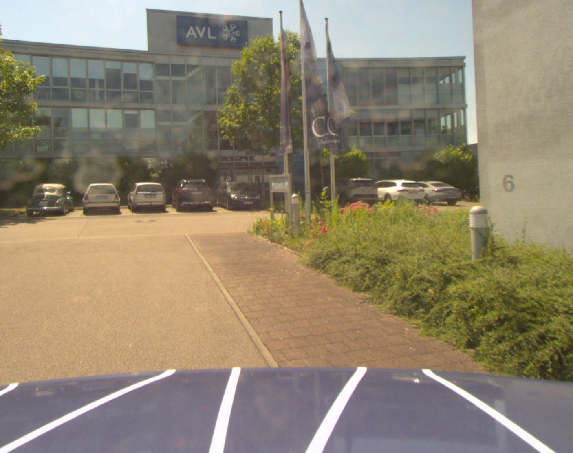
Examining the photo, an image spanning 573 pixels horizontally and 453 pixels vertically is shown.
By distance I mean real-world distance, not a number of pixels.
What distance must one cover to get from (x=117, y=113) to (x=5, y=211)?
11265 mm

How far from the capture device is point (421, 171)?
99.4ft

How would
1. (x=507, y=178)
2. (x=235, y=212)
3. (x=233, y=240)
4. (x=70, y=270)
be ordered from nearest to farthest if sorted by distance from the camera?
(x=70, y=270) → (x=507, y=178) → (x=233, y=240) → (x=235, y=212)

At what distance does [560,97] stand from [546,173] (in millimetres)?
1491

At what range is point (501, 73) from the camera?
8.79 m

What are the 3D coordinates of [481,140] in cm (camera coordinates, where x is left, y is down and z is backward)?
(-460, -215, -956)

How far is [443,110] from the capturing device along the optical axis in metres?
34.1

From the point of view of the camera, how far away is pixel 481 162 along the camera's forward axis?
31.6ft

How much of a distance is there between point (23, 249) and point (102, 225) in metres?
5.41

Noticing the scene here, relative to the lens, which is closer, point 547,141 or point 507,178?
point 547,141

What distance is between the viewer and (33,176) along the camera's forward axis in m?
19.5

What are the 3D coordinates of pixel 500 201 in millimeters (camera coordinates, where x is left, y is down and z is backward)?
(-4815, -636, -9356)

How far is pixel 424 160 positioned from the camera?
99.1 feet

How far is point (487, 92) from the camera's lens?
9.23m

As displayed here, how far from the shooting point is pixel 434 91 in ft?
108

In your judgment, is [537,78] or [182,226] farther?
[182,226]

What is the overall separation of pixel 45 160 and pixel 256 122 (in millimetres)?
16356

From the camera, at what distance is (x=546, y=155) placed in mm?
8162

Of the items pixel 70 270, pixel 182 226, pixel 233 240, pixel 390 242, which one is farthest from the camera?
pixel 182 226

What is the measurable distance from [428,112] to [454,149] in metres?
5.10

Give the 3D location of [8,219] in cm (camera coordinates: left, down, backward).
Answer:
(1183, -22, -1429)

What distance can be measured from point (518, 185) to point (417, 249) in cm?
502

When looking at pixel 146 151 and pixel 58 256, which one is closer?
pixel 58 256
